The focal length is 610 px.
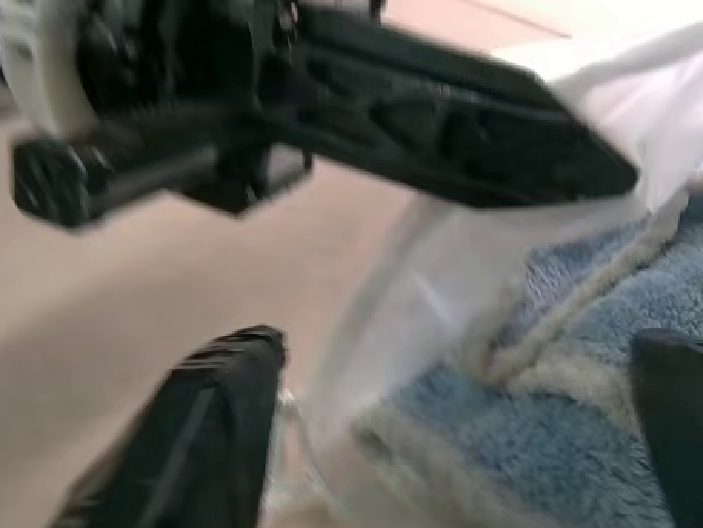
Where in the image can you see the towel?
(554, 454)

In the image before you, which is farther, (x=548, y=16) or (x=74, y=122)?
(x=548, y=16)

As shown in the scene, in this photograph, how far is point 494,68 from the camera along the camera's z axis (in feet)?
0.38

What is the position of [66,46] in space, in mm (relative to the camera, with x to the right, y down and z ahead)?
(-54, -41, 121)

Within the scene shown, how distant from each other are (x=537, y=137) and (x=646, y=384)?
0.05 meters

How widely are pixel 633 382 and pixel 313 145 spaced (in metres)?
0.08

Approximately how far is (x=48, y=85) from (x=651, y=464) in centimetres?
12.6

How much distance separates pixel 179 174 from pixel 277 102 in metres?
0.03

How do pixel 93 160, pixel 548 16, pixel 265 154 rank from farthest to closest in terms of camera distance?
pixel 548 16 → pixel 265 154 → pixel 93 160

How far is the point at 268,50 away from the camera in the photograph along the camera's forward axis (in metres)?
0.12

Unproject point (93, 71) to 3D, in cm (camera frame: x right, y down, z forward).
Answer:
(-5.1, -3.8, 12.6)

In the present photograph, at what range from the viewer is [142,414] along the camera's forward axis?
6.9 centimetres

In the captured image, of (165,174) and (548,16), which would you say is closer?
(165,174)

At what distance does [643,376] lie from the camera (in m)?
0.09

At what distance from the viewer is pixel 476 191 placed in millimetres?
126

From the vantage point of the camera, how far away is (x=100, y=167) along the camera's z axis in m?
0.10

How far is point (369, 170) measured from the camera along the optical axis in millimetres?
130

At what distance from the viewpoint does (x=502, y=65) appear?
0.381 feet
